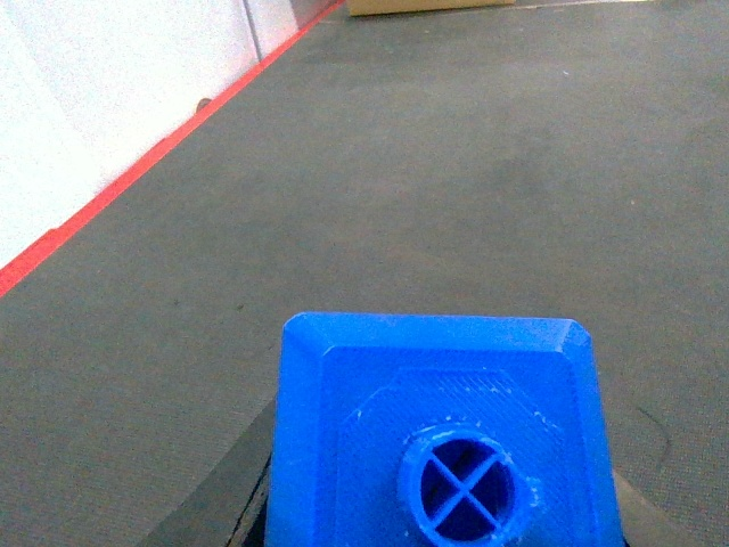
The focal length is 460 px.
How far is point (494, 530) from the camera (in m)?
0.06
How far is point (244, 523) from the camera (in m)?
0.06
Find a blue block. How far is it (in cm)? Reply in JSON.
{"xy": [441, 432], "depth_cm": 6.3}
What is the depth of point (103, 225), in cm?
59.2
